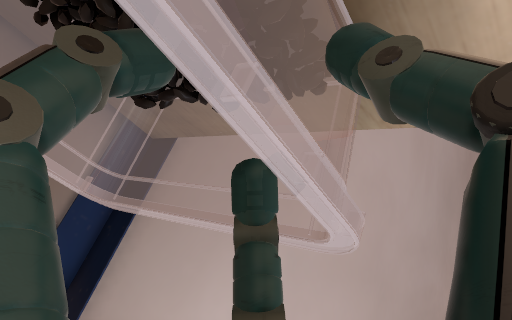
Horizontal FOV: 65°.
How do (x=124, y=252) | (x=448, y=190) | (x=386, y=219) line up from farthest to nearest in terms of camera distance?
(x=448, y=190) > (x=386, y=219) > (x=124, y=252)

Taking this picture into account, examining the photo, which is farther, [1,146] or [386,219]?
[386,219]

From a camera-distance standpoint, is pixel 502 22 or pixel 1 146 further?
pixel 502 22

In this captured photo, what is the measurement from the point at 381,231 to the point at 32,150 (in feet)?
2.69

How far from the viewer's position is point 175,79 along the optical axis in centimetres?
24.9

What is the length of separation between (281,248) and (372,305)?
0.34 metres

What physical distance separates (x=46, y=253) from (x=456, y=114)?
7.7cm

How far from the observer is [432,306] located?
106.6 centimetres

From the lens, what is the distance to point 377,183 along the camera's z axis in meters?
0.80

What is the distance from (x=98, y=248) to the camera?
349mm

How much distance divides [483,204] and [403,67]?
42 millimetres

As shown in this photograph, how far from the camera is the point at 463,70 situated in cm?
8.1

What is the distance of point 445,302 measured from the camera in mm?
1152

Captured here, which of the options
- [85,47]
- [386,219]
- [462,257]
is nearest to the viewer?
[462,257]

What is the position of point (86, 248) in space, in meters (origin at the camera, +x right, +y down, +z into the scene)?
(-0.149, 0.078, 0.352)

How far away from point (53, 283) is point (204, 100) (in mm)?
189

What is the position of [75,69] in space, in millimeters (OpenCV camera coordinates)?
(-40, -20, 89)

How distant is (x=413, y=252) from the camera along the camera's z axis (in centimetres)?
95.7

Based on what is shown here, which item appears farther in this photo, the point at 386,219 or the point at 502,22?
the point at 386,219

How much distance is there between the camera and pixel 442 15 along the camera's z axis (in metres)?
0.16

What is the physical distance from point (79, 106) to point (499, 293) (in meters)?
0.09

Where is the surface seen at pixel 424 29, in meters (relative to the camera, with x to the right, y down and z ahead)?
(0.071, -0.055, 0.169)

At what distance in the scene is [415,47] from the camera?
0.310 ft
